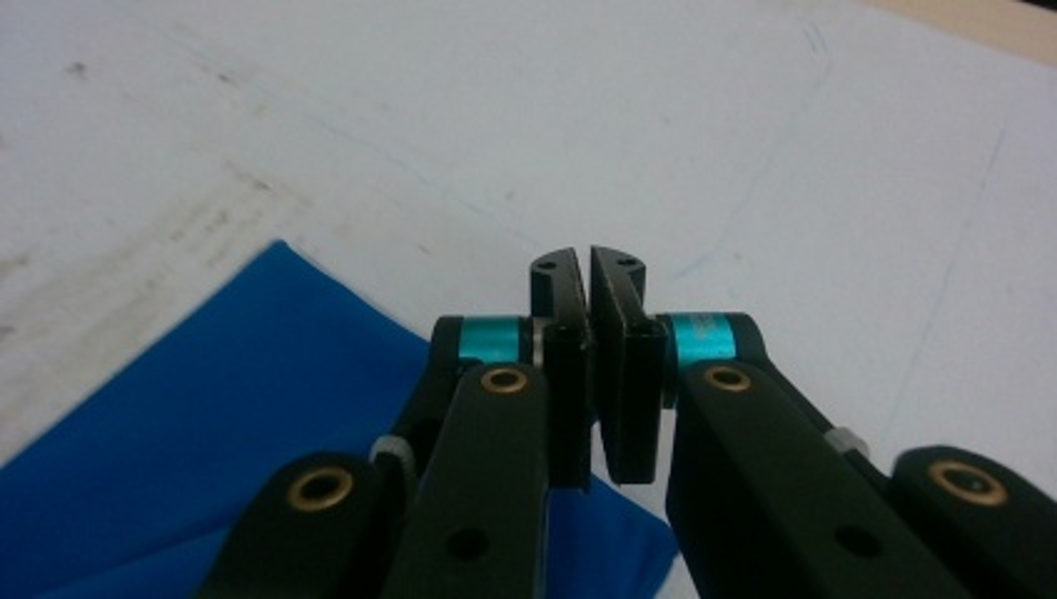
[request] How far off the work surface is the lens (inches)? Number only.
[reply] 6.4
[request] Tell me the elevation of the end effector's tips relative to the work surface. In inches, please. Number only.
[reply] 2.4
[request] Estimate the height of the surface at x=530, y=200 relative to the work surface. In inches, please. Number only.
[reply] 0.0
